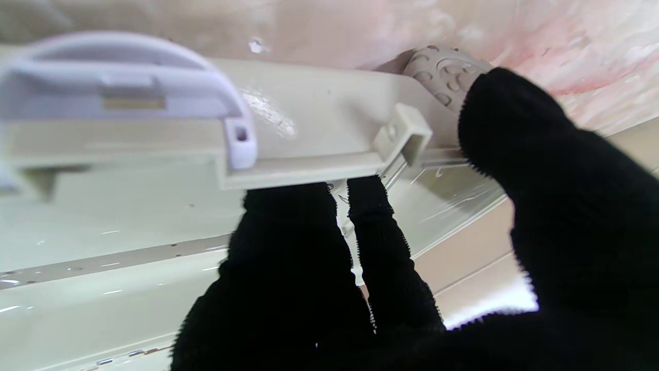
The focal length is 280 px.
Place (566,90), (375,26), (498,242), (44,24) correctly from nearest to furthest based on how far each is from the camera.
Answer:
(44,24)
(375,26)
(566,90)
(498,242)

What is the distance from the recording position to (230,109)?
66mm

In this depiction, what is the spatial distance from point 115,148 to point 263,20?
2.85 inches

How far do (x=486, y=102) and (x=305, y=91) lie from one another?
2.07 inches

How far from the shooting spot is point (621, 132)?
339 mm

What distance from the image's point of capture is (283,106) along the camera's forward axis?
0.083 metres

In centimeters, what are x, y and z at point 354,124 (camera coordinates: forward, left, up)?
(8.9, -0.7, 1.9)

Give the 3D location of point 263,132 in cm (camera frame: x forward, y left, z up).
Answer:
(7.6, 1.8, 1.4)

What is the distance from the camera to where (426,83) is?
118mm

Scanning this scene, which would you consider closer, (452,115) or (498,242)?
(452,115)

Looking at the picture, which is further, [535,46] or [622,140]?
[622,140]

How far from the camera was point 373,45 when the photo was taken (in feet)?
0.400

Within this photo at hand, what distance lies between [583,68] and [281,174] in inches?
9.19

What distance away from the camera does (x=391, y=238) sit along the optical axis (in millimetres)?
107

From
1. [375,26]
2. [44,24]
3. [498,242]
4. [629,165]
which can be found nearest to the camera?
[629,165]

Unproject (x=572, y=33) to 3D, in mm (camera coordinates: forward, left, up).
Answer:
(154, -134, 85)

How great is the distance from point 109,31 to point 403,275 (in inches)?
4.98

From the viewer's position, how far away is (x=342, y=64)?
125 mm

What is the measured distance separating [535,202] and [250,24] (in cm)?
10.3

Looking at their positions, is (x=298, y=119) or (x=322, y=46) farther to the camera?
(x=322, y=46)

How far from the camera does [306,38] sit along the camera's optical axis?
0.363 ft

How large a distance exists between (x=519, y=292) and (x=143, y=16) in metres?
0.347

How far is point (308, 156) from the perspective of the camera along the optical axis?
0.076 metres
